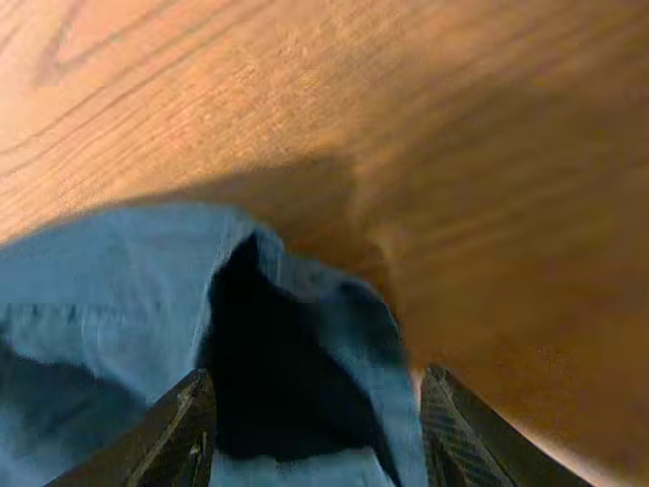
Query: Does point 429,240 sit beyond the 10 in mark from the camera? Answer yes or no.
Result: No.
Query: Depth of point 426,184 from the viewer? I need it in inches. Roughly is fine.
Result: 5 in.
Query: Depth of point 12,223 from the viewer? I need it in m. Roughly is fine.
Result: Approximately 0.23 m.
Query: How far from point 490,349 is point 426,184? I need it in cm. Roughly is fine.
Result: 5 cm or so.
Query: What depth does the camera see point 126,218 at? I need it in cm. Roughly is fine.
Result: The camera is 18 cm from point 126,218.
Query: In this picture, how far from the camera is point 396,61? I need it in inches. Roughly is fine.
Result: About 5 in.
